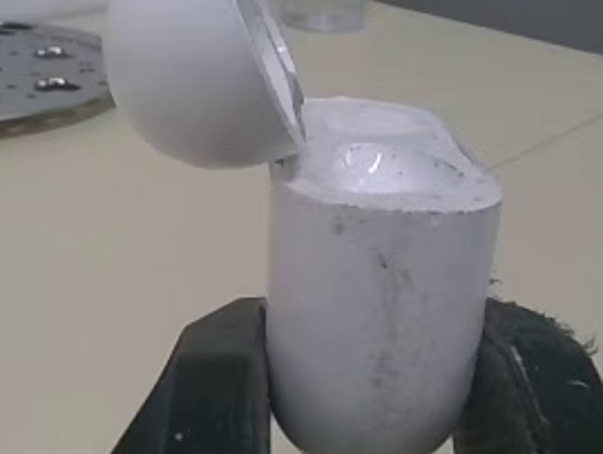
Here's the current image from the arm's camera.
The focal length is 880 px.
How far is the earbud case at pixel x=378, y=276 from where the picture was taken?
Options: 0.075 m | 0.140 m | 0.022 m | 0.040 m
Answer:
0.075 m
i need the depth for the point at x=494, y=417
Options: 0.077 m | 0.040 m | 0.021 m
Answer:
0.077 m
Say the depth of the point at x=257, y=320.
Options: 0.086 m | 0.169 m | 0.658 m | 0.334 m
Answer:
0.086 m
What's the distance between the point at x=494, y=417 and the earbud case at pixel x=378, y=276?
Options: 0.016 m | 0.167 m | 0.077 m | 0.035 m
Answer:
0.016 m
